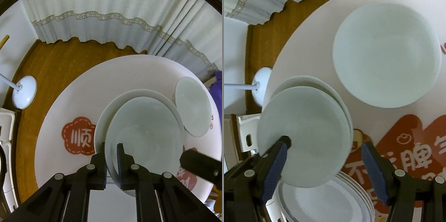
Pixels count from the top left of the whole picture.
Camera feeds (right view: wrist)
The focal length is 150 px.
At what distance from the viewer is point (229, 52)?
1.098 meters

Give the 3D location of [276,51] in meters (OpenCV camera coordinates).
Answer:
(-0.530, -0.549, 1.181)

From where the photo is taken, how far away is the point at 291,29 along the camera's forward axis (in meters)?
1.088

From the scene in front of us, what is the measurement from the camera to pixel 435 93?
16.4 cm

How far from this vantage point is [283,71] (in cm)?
26.3

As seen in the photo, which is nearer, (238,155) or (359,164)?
(359,164)

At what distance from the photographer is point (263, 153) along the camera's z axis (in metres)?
0.149

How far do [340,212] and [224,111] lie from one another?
135.6cm

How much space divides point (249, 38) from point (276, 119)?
1657mm

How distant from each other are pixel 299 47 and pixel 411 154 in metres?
0.261

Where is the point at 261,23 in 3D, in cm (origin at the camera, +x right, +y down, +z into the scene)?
(-74.4, -91.6, 117.2)

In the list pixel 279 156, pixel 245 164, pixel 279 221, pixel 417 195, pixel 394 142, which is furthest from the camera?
pixel 279 221

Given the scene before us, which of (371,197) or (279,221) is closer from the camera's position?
(371,197)

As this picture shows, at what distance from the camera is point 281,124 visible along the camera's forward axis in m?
0.147

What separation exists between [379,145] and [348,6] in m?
0.229

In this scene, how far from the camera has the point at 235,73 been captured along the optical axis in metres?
1.198

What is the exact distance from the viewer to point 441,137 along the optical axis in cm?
16.4

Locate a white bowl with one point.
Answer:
(387, 54)
